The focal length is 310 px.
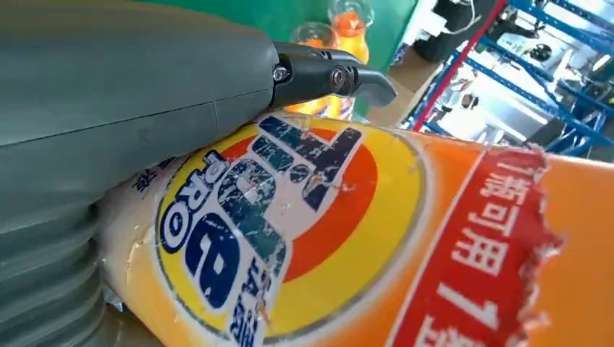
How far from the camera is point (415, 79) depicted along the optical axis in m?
0.976

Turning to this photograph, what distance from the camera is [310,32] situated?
40.6cm
